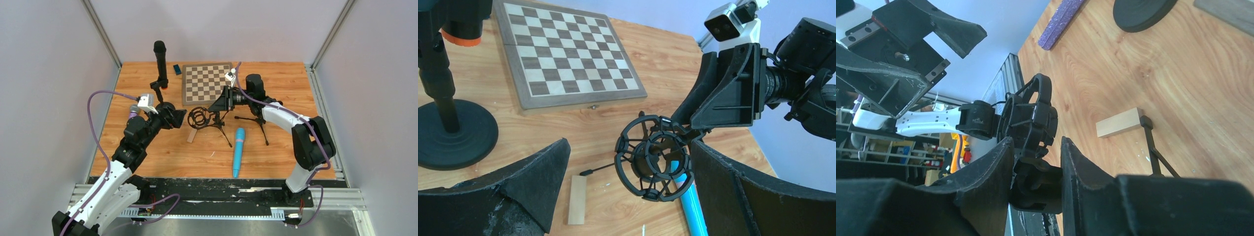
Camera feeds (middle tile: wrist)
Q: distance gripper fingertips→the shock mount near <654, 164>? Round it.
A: 8 cm
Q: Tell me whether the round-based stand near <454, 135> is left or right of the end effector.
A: left
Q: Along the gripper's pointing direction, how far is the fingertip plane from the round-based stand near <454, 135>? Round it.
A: 9 cm
